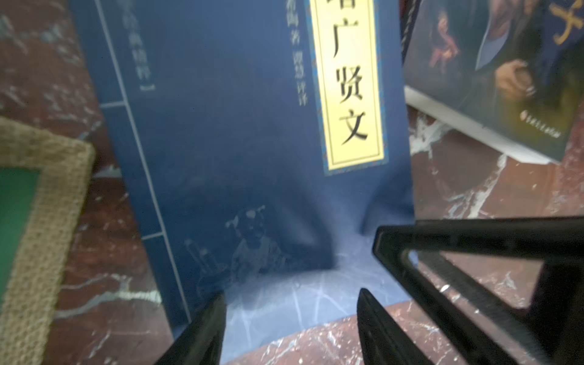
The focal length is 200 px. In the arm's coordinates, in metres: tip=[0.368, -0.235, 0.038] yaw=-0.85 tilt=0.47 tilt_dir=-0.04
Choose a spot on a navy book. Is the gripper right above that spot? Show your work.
Navy book: pixel (221, 142)
Where the gripper would land: (286, 286)
Error right in the image ≈ -0.028 m
Error up in the image ≈ 0.067 m
Image right, in the arm's axes = (cos(yaw), sin(yaw)) = (cos(-0.85), sin(-0.85)) = (0.660, -0.751)
Image up, in the arm's axes = (-sin(yaw), cos(yaw)) = (0.751, 0.660)
Move = error right × image right + error up × image up = -0.028 × (0.660, -0.751) + 0.067 × (0.751, 0.660) = (0.032, 0.065) m
New position = tip + move = (0.368, -0.235) + (0.032, 0.065) = (0.400, -0.170) m
Distance to move = √(0.032² + 0.065²) = 0.072 m
Lined up (within 0.02 m)? 0.072 ≥ 0.02, so no
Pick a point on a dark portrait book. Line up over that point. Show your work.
Dark portrait book: pixel (505, 79)
Where the gripper would land: (286, 286)
Error right in the image ≈ 0.136 m
Error up in the image ≈ 0.104 m
Image right, in the arm's axes = (cos(yaw), sin(yaw)) = (cos(-0.85), sin(-0.85)) = (0.660, -0.751)
Image up, in the arm's axes = (-sin(yaw), cos(yaw)) = (0.751, 0.660)
Move = error right × image right + error up × image up = 0.136 × (0.660, -0.751) + 0.104 × (0.751, 0.660) = (0.168, -0.033) m
New position = tip + move = (0.368, -0.235) + (0.168, -0.033) = (0.536, -0.268) m
Distance to move = √(0.168² + (-0.033)²) = 0.171 m
Lined up before moving (within 0.02 m)? 0.171 ≥ 0.02, so no
